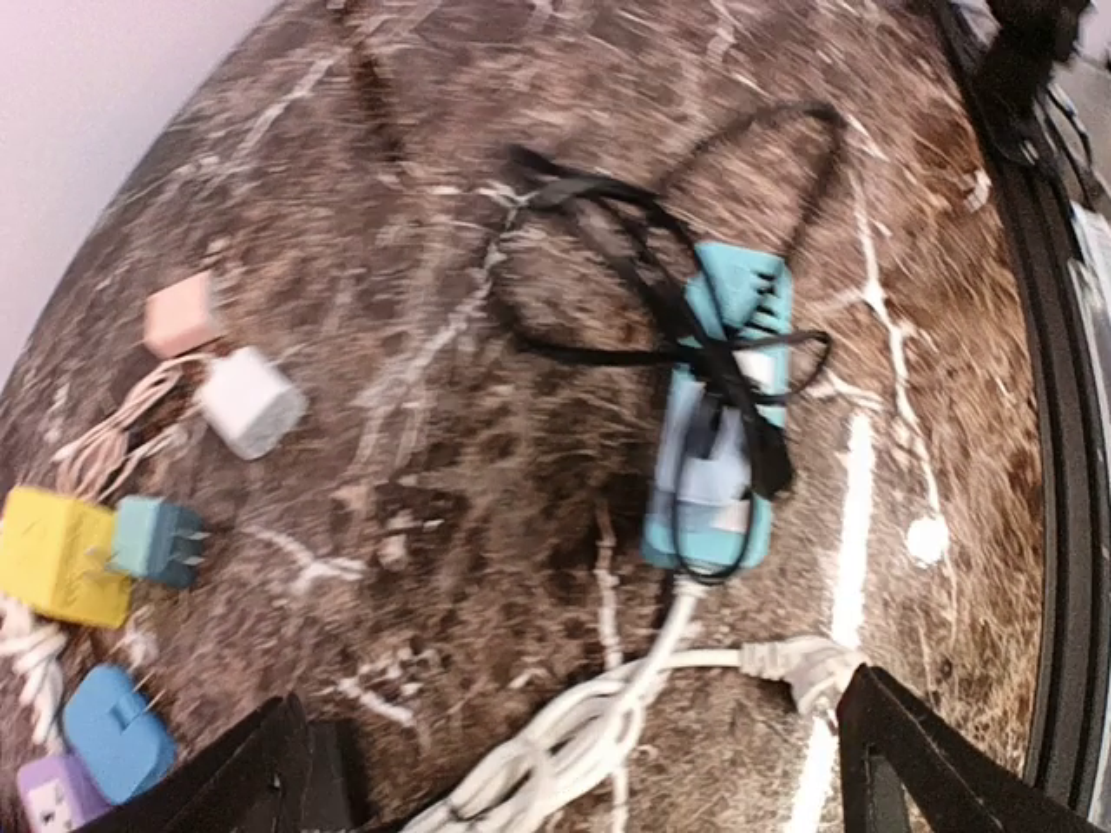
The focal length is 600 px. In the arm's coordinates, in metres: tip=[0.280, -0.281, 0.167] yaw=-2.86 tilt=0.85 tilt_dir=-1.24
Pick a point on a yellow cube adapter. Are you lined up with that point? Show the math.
Yellow cube adapter: at (56, 538)
Going straight down, the gripper lands at: (575, 701)
Gap right in the picture ≈ -0.245 m
Gap up in the picture ≈ 0.052 m
Picture right, in the arm's axes = (cos(yaw), sin(yaw)) = (cos(-2.86), sin(-2.86)) = (-0.961, -0.278)
Picture up, in the arm's axes = (-sin(yaw), cos(yaw)) = (0.278, -0.961)
Move = gap right * picture right + gap up * picture up = -0.245 * (-0.961, -0.278) + 0.052 * (0.278, -0.961) = (0.250, 0.018) m
Target = tip + move = (0.280, -0.281) + (0.250, 0.018) = (0.530, -0.263) m
Distance to move = sqrt(0.250^2 + 0.018^2) = 0.251 m
Lined up (within 0.02 m)? 0.251 >= 0.02, so no
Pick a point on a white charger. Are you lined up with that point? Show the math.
White charger: at (252, 406)
Going straight down, the gripper lands at: (575, 701)
Gap right in the picture ≈ -0.154 m
Gap up in the picture ≈ 0.132 m
Picture right, in the arm's axes = (cos(yaw), sin(yaw)) = (cos(-2.86), sin(-2.86)) = (-0.961, -0.278)
Picture up, in the arm's axes = (-sin(yaw), cos(yaw)) = (0.278, -0.961)
Move = gap right * picture right + gap up * picture up = -0.154 * (-0.961, -0.278) + 0.132 * (0.278, -0.961) = (0.185, -0.084) m
Target = tip + move = (0.280, -0.281) + (0.185, -0.084) = (0.465, -0.365) m
Distance to move = sqrt(0.185^2 + (-0.084)^2) = 0.203 m
Lined up (within 0.02 m)? 0.203 >= 0.02, so no
